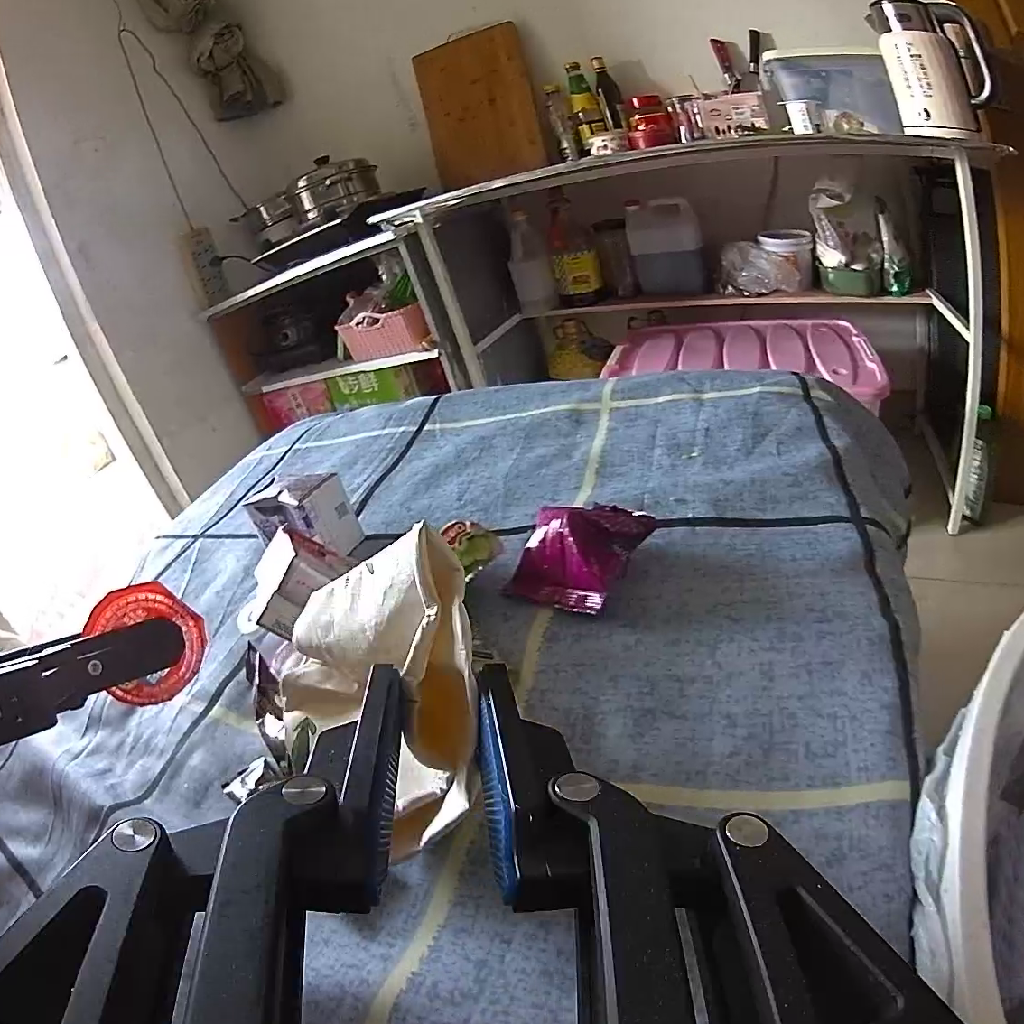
| Euclidean the pink tub at 830,351–the cream paper bag at 398,608 | 40.6 inches. |
| the magenta packet at 573,551 breadth | 1.8 inches. |
| the pink tub at 830,351 z-depth | 30.3 inches. |
